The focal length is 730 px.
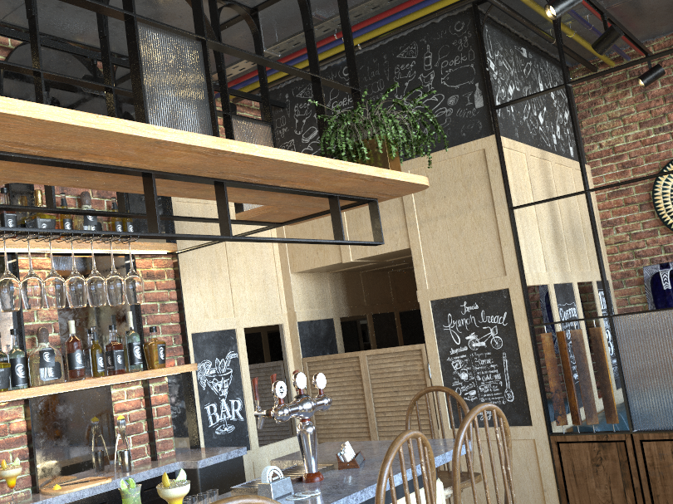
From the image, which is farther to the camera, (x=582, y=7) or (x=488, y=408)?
(x=582, y=7)

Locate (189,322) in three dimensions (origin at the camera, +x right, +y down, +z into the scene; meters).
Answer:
(-0.88, 0.42, 4.34)

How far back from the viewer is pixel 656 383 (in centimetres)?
379

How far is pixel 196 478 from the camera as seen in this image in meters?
3.73

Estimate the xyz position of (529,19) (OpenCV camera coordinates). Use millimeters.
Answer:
(1215, -1475, 4756)

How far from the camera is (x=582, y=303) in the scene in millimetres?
4983

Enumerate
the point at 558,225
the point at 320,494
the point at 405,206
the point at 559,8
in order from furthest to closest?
the point at 558,225 > the point at 405,206 > the point at 559,8 > the point at 320,494

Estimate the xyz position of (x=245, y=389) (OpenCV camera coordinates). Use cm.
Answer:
(-58, 87, 463)

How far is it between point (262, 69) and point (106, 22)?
105cm

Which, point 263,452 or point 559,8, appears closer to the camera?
point 559,8

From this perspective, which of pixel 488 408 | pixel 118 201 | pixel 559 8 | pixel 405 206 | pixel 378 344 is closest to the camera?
pixel 488 408

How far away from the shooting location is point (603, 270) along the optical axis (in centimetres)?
395

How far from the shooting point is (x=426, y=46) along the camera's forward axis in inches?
179

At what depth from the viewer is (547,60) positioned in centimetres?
542

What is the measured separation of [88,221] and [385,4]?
1920mm

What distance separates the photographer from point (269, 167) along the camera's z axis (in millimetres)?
2589

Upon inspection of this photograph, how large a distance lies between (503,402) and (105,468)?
2.21m

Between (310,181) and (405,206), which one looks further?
(405,206)

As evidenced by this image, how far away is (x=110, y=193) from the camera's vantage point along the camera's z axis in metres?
4.05

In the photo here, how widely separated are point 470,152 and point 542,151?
78 centimetres

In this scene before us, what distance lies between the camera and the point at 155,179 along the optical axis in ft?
8.25

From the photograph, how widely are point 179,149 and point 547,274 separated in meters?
2.95

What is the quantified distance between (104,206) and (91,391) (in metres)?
1.02
